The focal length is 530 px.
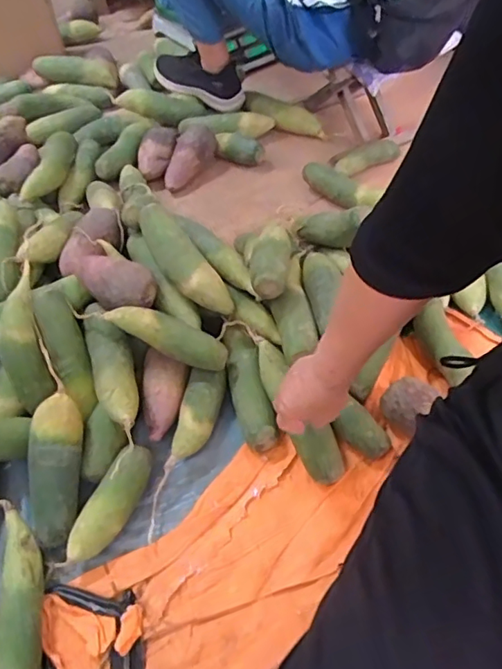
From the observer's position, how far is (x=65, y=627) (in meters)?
0.610

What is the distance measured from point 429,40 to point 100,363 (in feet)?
2.653

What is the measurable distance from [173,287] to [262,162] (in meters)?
0.527

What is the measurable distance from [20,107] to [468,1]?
37.71 inches

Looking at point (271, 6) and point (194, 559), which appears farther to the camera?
point (271, 6)

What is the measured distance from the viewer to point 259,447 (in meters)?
0.719

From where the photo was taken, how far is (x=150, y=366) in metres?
0.789

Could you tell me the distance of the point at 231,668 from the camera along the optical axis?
22.24 inches

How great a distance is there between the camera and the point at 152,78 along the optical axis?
1.384 m

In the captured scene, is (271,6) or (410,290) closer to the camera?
(410,290)

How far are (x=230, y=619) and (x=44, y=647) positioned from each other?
214 mm

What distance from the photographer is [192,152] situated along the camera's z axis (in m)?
1.108

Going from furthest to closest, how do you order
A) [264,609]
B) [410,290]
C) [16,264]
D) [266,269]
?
1. [16,264]
2. [266,269]
3. [264,609]
4. [410,290]

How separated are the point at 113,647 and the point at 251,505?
22.4 cm

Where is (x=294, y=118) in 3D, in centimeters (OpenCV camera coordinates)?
(10.2, -50.2, 123.6)

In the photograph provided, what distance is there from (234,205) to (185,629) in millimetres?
781

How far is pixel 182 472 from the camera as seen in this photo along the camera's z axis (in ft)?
2.383

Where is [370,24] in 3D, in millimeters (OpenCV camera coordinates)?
(205, -528, 907)

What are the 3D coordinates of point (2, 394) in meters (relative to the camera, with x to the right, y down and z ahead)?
(-0.361, 0.088, 0.767)

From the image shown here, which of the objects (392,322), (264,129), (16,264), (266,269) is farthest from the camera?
(264,129)

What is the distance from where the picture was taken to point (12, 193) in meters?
1.080

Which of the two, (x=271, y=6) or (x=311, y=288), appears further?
(x=271, y=6)

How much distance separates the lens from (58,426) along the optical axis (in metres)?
0.674
